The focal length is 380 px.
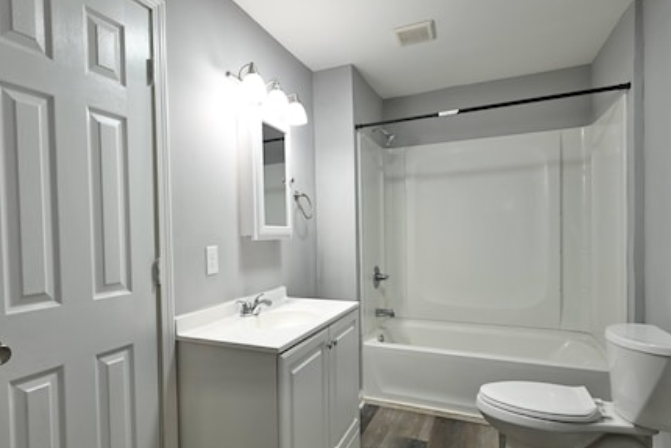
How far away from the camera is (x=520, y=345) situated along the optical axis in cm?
304

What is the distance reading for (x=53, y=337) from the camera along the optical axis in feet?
3.25

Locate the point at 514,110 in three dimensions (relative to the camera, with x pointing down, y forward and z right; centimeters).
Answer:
(-90, 325, 139)

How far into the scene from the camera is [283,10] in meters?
2.01

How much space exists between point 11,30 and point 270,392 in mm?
1319

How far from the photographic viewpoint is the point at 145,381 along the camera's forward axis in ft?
4.19

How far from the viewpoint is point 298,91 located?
2551mm

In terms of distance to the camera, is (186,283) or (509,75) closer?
(186,283)

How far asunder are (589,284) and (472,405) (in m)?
1.27

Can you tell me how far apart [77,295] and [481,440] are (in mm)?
2243

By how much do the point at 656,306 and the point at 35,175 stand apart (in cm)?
268

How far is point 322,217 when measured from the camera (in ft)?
9.04

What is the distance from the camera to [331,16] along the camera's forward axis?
82.9 inches

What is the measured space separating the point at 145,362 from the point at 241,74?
1.43m

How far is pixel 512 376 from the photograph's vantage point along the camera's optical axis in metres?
2.39

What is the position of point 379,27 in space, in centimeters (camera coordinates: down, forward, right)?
(-112, 226, 23)

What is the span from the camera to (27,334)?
927 mm

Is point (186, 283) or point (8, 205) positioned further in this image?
point (186, 283)

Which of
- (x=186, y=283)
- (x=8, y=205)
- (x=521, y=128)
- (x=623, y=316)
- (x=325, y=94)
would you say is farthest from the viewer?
(x=521, y=128)

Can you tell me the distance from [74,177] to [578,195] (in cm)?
323

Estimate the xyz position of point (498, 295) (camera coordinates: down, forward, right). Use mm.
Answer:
(593, 3188, 1287)

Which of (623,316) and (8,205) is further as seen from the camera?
(623,316)

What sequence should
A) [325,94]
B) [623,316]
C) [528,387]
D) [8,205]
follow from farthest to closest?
[325,94] → [623,316] → [528,387] → [8,205]
